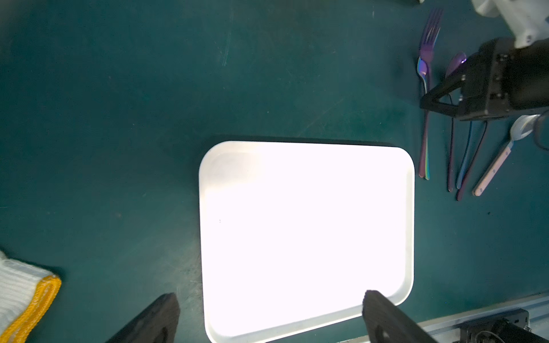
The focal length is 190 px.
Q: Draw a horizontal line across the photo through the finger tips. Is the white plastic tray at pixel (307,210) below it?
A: no
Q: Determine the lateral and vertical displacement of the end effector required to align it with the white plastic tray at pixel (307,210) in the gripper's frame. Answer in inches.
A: 1.9 to the right, then 2.1 down
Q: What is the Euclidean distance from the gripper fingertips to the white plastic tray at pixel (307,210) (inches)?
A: 6.4
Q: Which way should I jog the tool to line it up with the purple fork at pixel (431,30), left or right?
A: right
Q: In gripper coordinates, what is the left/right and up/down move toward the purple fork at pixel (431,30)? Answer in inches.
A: 9.7 to the right, then 6.0 up
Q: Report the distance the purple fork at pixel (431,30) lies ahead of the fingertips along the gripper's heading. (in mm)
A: 300
